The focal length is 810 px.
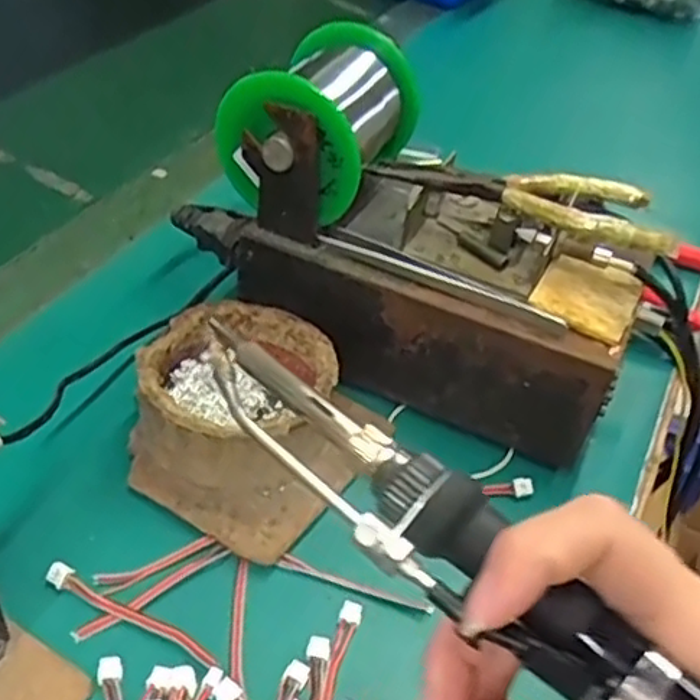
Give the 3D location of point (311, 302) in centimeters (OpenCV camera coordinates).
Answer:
(-1.8, -2.2, 38.3)

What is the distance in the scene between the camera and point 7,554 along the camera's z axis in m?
0.316

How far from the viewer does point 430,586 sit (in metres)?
0.192

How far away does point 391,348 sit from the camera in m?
0.376

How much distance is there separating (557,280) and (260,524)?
16.9 centimetres

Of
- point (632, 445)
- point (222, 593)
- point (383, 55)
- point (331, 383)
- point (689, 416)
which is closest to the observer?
point (222, 593)

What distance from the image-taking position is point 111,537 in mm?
325

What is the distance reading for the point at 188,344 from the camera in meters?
0.375

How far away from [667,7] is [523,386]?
674 mm

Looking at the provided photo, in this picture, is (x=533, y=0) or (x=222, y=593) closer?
(x=222, y=593)

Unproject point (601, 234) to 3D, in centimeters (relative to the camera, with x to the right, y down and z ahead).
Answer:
(10.8, -5.0, 35.1)

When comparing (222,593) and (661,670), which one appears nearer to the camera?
(661,670)

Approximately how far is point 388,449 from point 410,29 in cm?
78.5

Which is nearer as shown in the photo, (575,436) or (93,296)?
(575,436)

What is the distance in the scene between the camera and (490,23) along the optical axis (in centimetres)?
83.9

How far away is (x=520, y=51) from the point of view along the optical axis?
0.858 m

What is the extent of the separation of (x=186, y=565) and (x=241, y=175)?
174 mm

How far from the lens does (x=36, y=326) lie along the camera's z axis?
429 millimetres

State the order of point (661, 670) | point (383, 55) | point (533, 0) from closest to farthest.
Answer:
point (661, 670) → point (383, 55) → point (533, 0)

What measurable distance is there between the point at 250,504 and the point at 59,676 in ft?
0.316

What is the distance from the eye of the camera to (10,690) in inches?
10.68

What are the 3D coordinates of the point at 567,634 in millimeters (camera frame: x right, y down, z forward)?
(51, 67, 189)

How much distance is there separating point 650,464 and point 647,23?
545 mm
